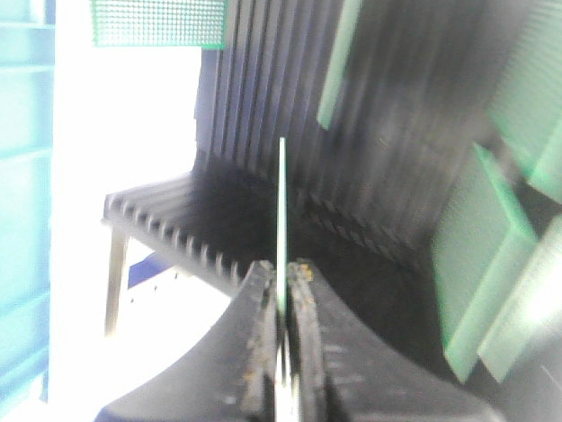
1. How much further away from here is pixel x=532, y=255 than pixel x=277, y=413? Answer in a sentence.
The range offset of pixel x=532, y=255 beyond pixel x=277, y=413 is 5.6 cm.
2. Need depth of pixel x=539, y=345 from the camera. Answer in a sentence.
In camera coordinates, pixel x=539, y=345 has a depth of 14.4 cm.
3. What is the distance between the camera and pixel x=226, y=258? Answer in a sentence.
The z-distance from the camera to pixel x=226, y=258 is 21.2 cm.
4. Going by depth from the camera, is pixel x=503, y=273 the nearer one relative to pixel x=285, y=270? Return a boolean.
false
5. How far is it from pixel x=539, y=345 over to pixel x=277, y=413? Answer in a sentence.
Measured in 3D, the distance from pixel x=539, y=345 to pixel x=277, y=413 is 10.4 cm.
6. What depth would a depth sensor at the camera report for pixel x=538, y=306? Answer in a sentence.
The estimated depth of pixel x=538, y=306 from the camera is 14.1 cm.
7. Between pixel x=538, y=306 and pixel x=285, y=270, what's the distance? Answer in a sentence.
Taking depth into account, pixel x=538, y=306 and pixel x=285, y=270 are 8.4 cm apart.
